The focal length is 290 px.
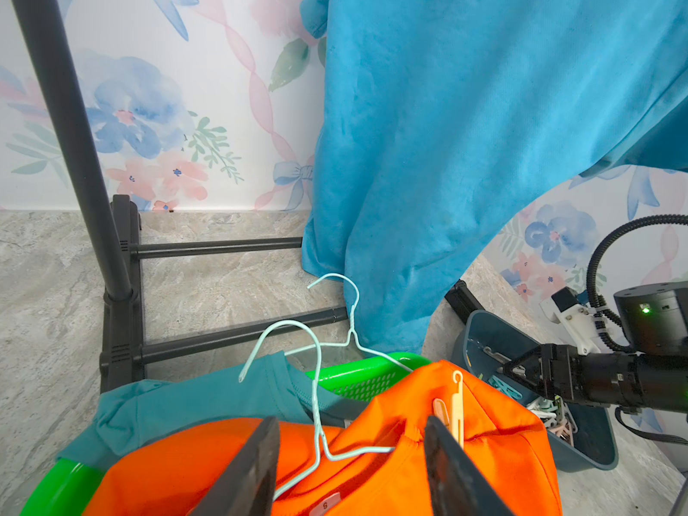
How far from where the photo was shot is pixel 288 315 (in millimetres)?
453

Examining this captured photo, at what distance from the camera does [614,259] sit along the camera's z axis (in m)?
0.594

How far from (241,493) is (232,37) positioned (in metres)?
0.522

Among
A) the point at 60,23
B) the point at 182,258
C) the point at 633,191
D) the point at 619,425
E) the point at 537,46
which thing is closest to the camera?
the point at 60,23

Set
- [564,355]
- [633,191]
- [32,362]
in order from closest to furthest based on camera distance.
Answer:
[32,362] < [564,355] < [633,191]

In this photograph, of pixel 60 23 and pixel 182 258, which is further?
pixel 182 258

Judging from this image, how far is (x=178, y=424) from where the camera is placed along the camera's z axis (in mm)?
218

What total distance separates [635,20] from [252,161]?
530 mm

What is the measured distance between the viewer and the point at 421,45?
0.342 metres

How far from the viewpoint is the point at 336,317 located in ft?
1.476

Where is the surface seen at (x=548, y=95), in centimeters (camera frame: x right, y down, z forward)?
(19.3, -14.3, 26.9)

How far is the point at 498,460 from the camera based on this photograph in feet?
0.876

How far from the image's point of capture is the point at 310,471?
0.205 meters

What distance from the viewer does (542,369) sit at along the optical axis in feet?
1.263

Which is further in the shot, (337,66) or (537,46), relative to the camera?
(337,66)

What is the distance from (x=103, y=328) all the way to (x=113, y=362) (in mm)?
52

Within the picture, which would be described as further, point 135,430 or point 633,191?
point 633,191

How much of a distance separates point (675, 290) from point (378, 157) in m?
0.365

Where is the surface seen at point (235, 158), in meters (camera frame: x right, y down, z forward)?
(-0.200, -0.171, 0.542)

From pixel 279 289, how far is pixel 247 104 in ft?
0.972

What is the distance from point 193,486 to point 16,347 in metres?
0.275

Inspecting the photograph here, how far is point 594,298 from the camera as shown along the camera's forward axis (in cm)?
37.8

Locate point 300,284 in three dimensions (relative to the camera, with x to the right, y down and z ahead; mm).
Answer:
(-76, 44, 504)
